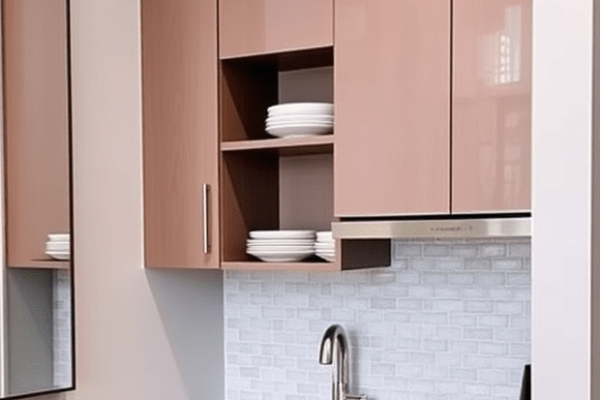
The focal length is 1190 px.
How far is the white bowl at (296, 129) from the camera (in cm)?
319.1
